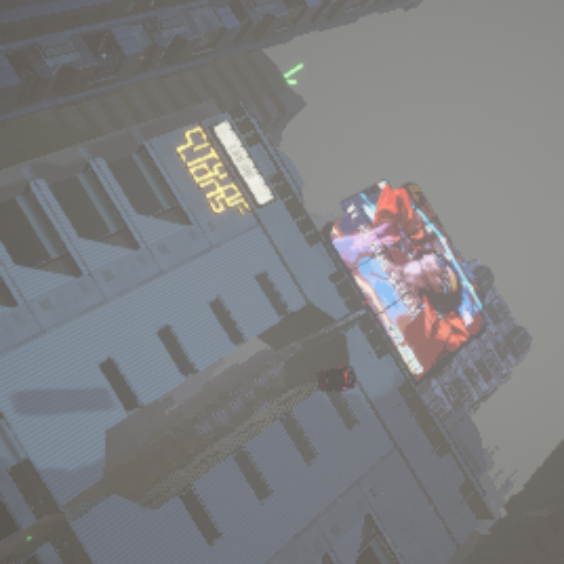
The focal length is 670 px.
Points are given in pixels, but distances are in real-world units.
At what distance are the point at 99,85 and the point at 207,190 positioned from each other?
13.5 meters

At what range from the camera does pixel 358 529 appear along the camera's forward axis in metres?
60.9

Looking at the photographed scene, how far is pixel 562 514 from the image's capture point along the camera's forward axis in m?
74.3

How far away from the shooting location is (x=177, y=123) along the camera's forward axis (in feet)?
230

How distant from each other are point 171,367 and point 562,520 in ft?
158

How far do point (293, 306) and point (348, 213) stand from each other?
14128mm

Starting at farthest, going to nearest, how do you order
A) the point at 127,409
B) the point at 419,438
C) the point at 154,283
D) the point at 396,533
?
the point at 419,438, the point at 396,533, the point at 154,283, the point at 127,409

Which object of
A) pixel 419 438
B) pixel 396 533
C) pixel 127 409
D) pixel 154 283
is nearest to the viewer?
pixel 127 409

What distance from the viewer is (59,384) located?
51.6 meters

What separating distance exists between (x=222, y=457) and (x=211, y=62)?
134ft

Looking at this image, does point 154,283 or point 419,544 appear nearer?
point 154,283

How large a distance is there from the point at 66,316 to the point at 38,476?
12.8m

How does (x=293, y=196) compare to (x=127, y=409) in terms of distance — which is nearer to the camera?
(x=127, y=409)

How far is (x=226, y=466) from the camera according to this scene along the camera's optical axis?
2216 inches

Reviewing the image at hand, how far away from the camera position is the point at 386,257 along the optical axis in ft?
244

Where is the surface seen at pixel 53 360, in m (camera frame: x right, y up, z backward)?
(-18.11, -6.37, -51.92)

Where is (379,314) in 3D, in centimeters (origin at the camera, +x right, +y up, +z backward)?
(1006, -369, -7112)

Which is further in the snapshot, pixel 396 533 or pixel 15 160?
pixel 15 160

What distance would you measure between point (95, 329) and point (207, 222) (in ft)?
51.6

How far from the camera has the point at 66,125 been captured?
252 ft

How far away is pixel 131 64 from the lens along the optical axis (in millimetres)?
61527

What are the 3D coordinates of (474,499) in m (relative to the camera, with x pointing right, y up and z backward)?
(19.92, -22.98, -70.02)

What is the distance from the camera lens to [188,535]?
52511 mm
